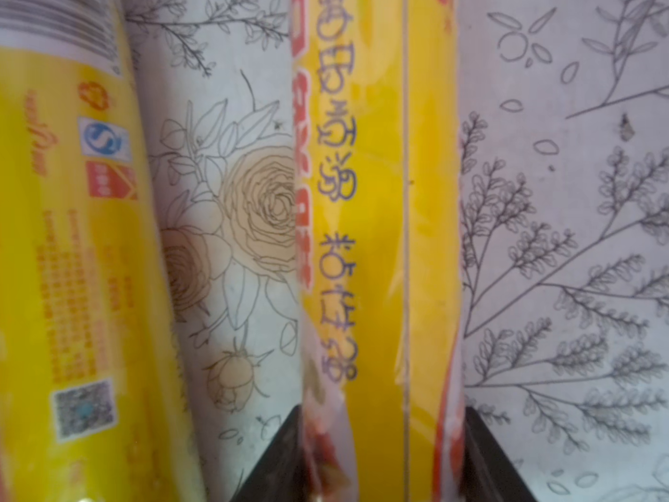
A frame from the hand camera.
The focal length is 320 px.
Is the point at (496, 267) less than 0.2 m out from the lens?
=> yes
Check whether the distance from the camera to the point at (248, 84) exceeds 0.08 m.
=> yes
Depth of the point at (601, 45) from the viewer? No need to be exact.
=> approx. 0.08 m
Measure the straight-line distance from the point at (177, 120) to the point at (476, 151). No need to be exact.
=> approx. 0.09 m
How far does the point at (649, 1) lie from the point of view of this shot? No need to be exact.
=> approx. 0.08 m
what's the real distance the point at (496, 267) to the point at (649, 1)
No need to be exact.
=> approx. 0.08 m
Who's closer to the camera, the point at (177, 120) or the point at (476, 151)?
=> the point at (476, 151)
